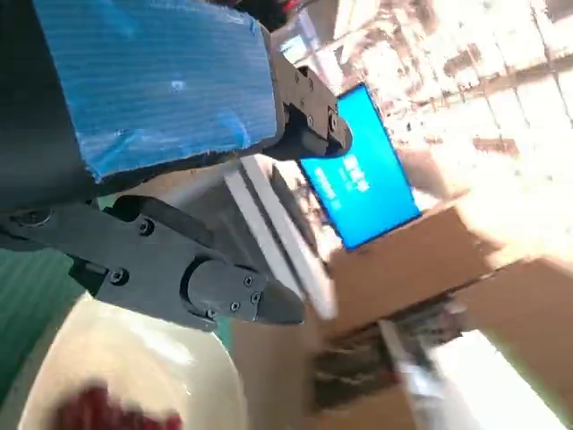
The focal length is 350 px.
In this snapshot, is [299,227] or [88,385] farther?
[299,227]

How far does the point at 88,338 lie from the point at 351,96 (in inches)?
49.98

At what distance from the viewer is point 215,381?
38.1 centimetres

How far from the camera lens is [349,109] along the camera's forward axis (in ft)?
4.471

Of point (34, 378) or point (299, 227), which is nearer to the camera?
point (34, 378)

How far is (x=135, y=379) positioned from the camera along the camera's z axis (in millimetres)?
322

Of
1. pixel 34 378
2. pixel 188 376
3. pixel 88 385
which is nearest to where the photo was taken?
pixel 34 378

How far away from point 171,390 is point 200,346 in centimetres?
5.0

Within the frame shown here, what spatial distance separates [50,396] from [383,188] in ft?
4.458

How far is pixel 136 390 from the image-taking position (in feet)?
1.040

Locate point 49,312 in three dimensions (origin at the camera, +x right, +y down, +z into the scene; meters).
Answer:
(-0.190, 0.077, 0.281)

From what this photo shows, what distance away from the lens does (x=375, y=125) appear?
1376 mm

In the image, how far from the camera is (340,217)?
149.7cm

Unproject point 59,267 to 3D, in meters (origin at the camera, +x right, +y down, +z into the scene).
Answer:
(-0.202, 0.045, 0.312)

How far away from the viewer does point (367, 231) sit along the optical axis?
150.9 centimetres

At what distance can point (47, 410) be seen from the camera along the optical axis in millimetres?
236

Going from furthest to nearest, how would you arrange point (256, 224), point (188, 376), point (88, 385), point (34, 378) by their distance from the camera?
1. point (256, 224)
2. point (188, 376)
3. point (88, 385)
4. point (34, 378)

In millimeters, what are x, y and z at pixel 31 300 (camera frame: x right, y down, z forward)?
(-197, 65, 271)

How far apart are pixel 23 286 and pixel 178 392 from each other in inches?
7.30

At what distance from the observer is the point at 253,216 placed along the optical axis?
1.319 meters

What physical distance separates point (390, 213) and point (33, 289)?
1368 millimetres

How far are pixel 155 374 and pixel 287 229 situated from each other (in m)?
0.996
